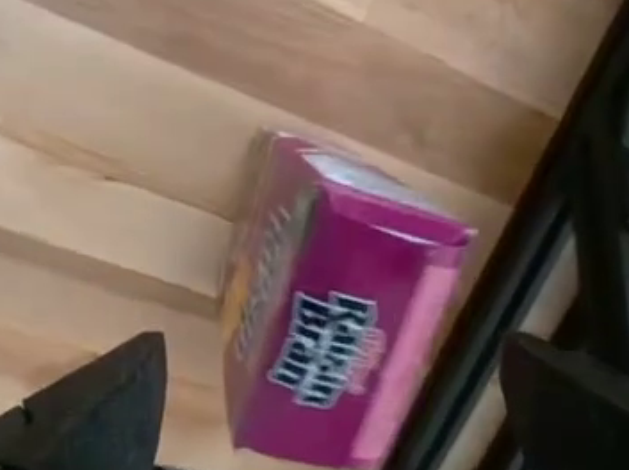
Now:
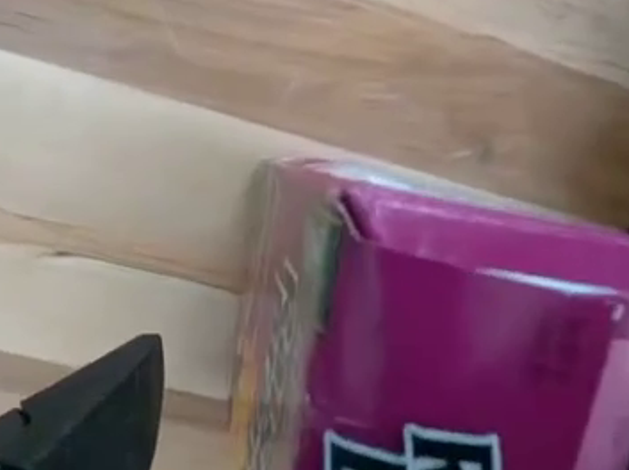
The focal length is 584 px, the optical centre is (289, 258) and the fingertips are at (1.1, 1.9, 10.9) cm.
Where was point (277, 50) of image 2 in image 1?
[282, 49]
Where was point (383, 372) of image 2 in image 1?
[327, 267]
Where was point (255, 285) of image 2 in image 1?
[251, 218]
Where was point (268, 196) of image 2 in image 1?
[266, 157]
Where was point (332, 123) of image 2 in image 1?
[315, 107]
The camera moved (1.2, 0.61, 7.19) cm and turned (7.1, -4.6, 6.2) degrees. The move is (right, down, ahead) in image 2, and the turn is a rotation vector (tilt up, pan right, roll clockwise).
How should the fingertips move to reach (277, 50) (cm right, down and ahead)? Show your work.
Same point in image 1: (282, 49)
Lens distortion: small
Corrected for the turn = (282, 49) rotated by (-7.1, 4.6, -6.2) degrees = (310, 127)
Disparity in y = 127 - 50 = 77 px
Pixels from centre = 127 - 258 = -131 px
Depth = (focal length · move down - pixels from centre · move ahead) / disparity = (584 · 0.61 - (-131) · 7.19) / 77 = (356.24 - (-941.89)) / 77 = 1298.13 / 77 = 16.9 cm
Right of the camera = (x - centre x) · depth / focal length = (277 - 289) · 16.9 / 584 = -0.3 cm
Down from the camera = (y - centre y) · depth / focal length = (50 - 258) · 16.9 / 584 = -6.0 cm
Offset = (right, down, depth) - fingertips = (-0.3, -6.0, 16.9) - (1.1, 1.9, 10.9) = (-1.4, -7.9, 6.0) cm
Between the fingers? no
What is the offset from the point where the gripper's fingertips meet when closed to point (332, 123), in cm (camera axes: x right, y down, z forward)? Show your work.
Same point in image 1: (315, 107)
Lens distortion: small
Corrected for the turn = (315, 107) rotated by (-7.1, 4.6, -6.2) degrees = (349, 177)
Disparity in y = 177 - 123 = 54 px
Pixels from centre = 177 - 258 = -81 px
Depth = (focal length · move down - pixels from centre · move ahead) / disparity = (584 · 0.61 - (-81) · 7.19) / 54 = (356.24 - (-582.39)) / 54 = 938.63 / 54 = 17.4 cm
Right of the camera = (x - centre x) · depth / focal length = (332 - 289) · 17.4 / 584 = 1.3 cm
Down from the camera = (y - centre y) · depth / focal length = (123 - 258) · 17.4 / 584 = -4.0 cm
Offset = (right, down, depth) - fingertips = (1.3, -4.0, 17.4) - (1.1, 1.9, 10.9) = (0.2, -5.9, 6.5) cm
Between the fingers? no
